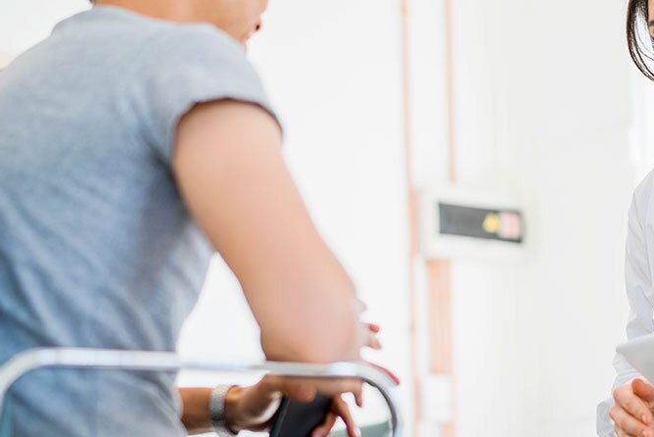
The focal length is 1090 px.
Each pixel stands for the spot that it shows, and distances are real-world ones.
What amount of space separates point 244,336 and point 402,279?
74 centimetres

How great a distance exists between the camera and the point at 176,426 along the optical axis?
966mm

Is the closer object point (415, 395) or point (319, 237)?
point (319, 237)

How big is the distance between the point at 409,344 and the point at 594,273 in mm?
784

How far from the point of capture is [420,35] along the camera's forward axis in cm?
450

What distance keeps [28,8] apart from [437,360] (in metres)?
1.95

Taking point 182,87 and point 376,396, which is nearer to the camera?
point 182,87

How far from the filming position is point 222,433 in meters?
1.25

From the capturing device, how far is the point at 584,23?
441cm

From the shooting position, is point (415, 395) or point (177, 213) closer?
point (177, 213)

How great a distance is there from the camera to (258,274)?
898mm

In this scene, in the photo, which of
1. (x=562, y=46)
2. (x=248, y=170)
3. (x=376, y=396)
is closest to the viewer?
(x=248, y=170)

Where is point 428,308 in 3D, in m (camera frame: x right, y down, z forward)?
(0.40, 0.35, 4.26)

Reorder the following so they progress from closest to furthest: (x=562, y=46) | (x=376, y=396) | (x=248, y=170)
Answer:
1. (x=248, y=170)
2. (x=376, y=396)
3. (x=562, y=46)

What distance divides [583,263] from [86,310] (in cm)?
356

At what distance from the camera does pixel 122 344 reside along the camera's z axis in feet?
3.13

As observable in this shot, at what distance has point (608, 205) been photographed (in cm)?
419

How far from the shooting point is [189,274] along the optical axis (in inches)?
40.0

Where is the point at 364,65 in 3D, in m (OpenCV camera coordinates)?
(0.15, -0.60, 4.31)

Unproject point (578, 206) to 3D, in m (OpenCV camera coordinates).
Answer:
(1.01, -0.05, 4.33)

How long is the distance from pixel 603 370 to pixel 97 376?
3.47m

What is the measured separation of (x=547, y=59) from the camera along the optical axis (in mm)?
4571

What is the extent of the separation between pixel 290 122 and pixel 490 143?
3.26ft
